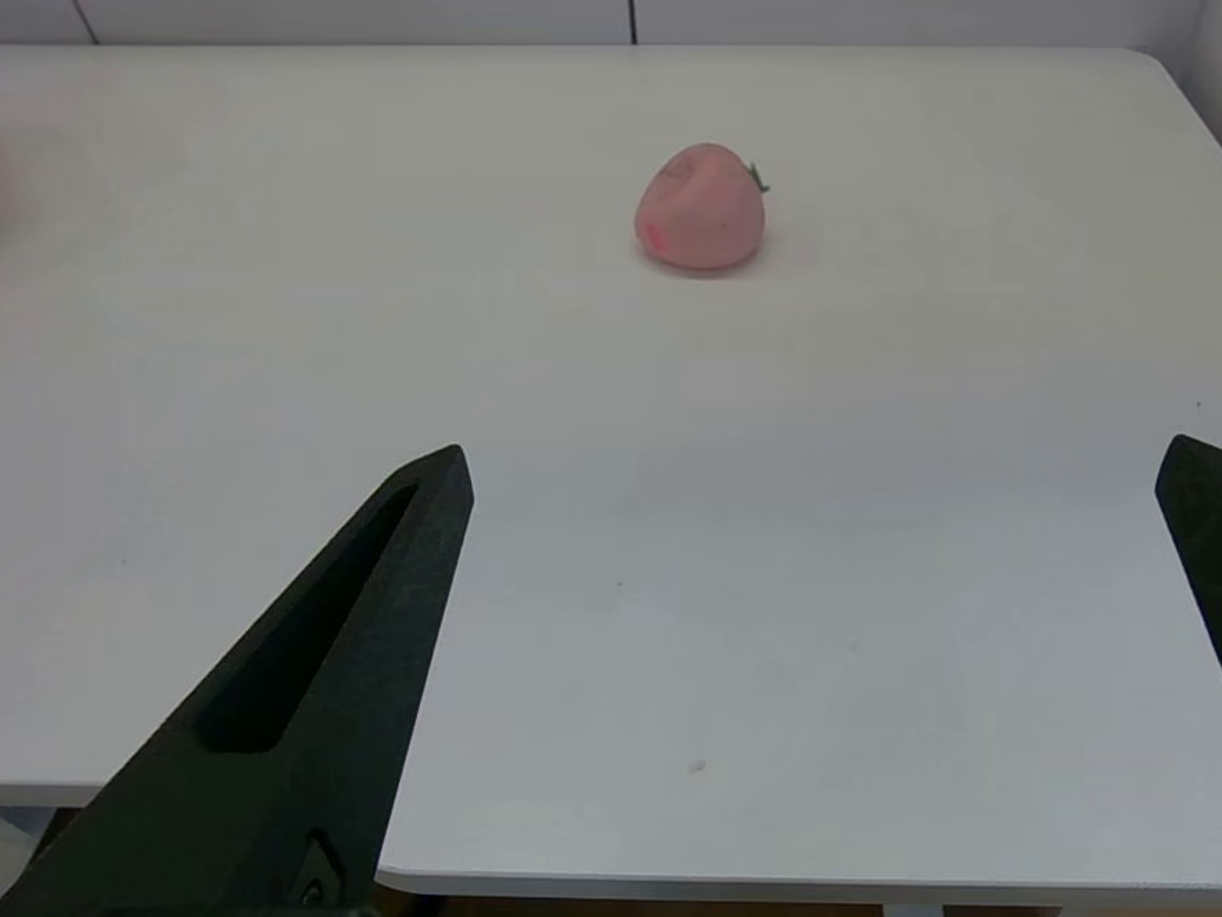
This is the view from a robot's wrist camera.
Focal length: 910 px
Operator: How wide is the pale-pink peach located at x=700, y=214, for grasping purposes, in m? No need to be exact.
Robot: 0.06m.
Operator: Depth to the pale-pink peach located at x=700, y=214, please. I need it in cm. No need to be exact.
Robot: 40cm.
